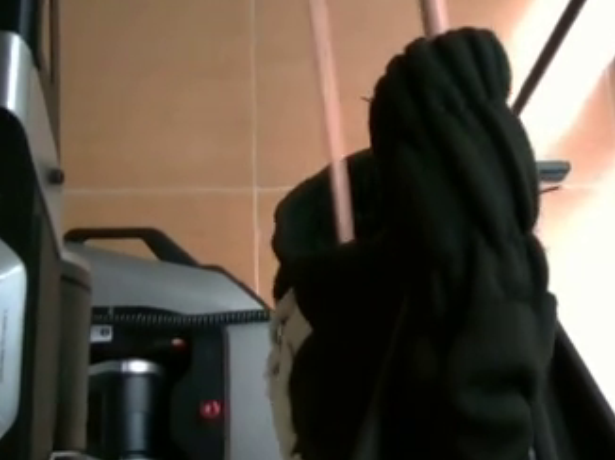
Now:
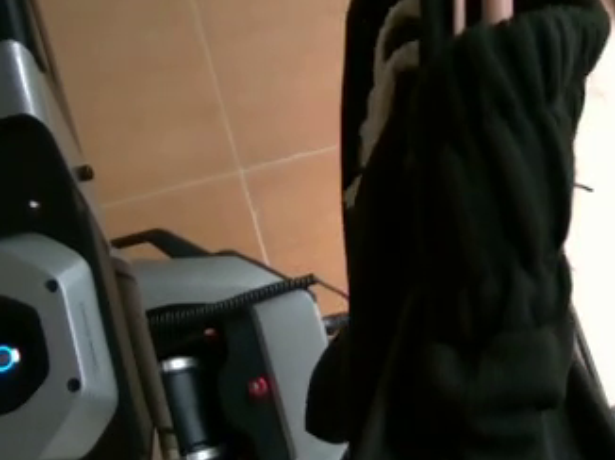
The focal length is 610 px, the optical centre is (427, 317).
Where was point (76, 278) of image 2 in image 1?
[8, 282]
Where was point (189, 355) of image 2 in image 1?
[152, 360]
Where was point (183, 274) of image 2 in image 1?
[167, 279]
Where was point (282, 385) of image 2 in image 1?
[234, 414]
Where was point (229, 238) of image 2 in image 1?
[227, 252]
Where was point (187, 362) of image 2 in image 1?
[148, 367]
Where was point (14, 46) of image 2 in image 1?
[13, 38]
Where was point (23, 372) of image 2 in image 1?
out of view
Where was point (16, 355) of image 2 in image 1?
out of view
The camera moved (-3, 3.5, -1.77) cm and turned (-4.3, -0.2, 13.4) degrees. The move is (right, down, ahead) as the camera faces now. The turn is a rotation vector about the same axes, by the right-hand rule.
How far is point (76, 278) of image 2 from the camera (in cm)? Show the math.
Same point in image 1: (8, 282)
Lens distortion: too large to triangulate
Depth by eye ≈ 37.5 cm
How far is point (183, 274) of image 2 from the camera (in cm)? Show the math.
Same point in image 1: (167, 279)
Lens distortion: small
Without the rotation = (167, 279) rotated by (4.3, 0.2, -13.4) degrees = (161, 295)
Shift in x = 161 - 183 = -22 px
Pixels from centre = 161 - 427 = -266 px
Depth = (focal length × move right - pixels from centre × move ahead) / shift = (610 × (-3) - (-266) × (-1.77)) / (-22) = (-1830 - 470.82) / (-22) = -2300.82 / (-22) = 104.6 cm
